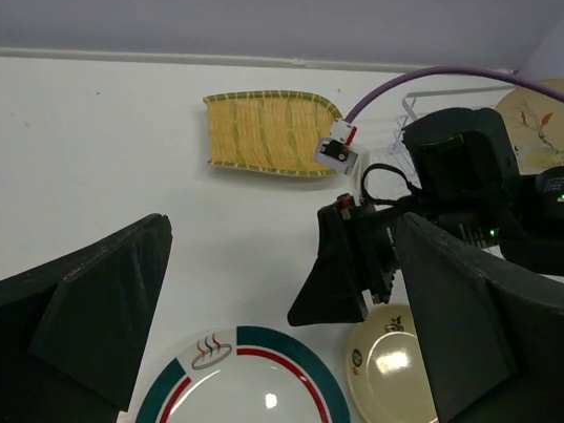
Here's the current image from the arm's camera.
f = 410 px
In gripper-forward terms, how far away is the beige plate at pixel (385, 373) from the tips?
3.1 cm forward.

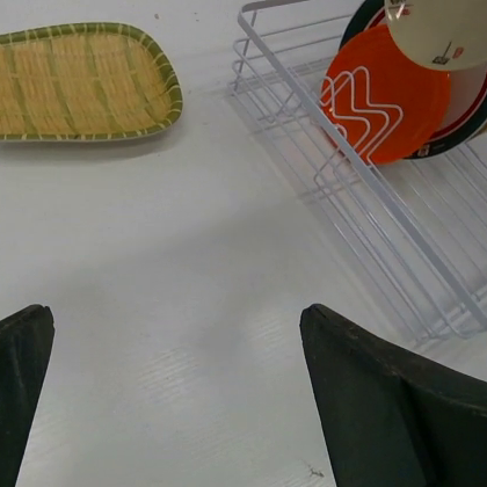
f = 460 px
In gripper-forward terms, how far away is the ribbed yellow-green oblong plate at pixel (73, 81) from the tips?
38.7 cm forward.

